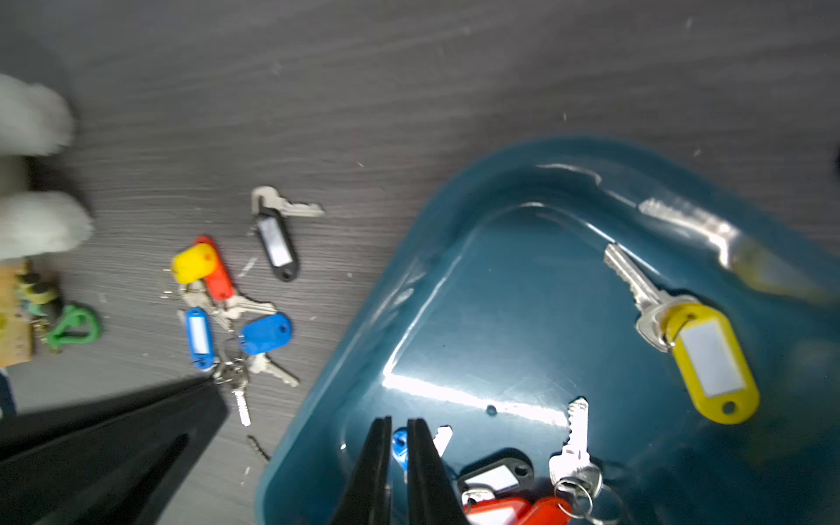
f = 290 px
Sighting down the gripper, is the storage box at pixel column 500, row 318 within 2 cm of that line?
=> no
Estimate how much forward motion is left before the fingertips draw even with the storage box at pixel column 500, row 318. In centimetres, please. Roughly is fine.
=> about 7 cm
